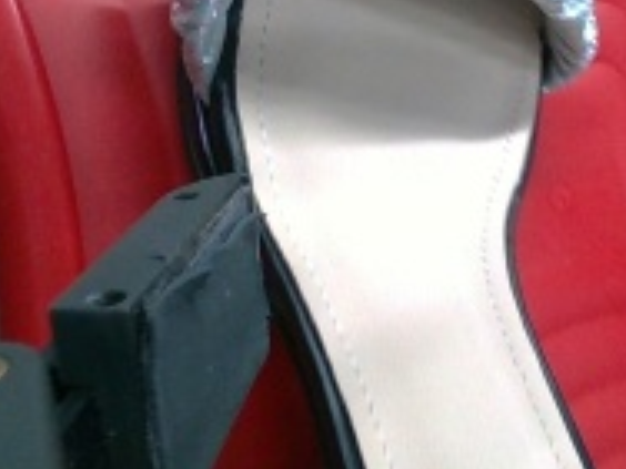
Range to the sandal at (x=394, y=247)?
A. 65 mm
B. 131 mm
B.
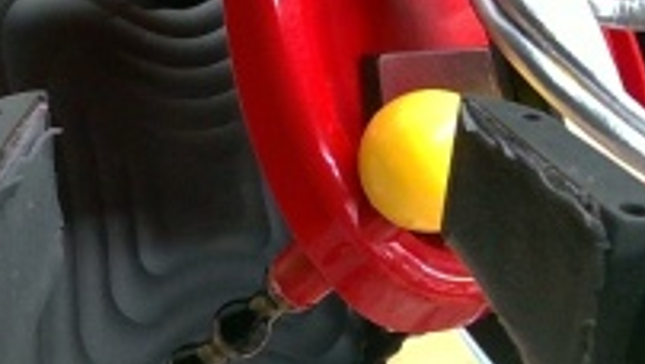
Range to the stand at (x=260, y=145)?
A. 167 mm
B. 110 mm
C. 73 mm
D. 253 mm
A.
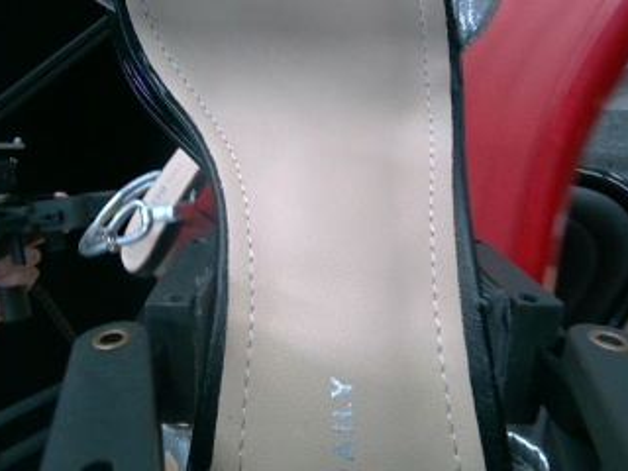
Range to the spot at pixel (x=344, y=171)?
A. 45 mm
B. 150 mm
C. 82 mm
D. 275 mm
C.
